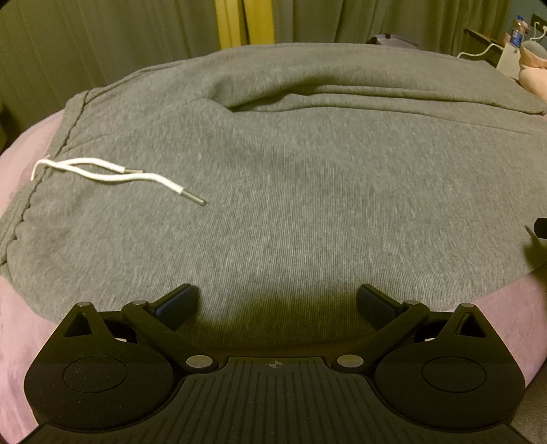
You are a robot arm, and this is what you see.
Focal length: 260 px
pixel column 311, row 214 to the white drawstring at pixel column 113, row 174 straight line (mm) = 196
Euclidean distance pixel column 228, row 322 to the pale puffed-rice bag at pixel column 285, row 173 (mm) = Not in view
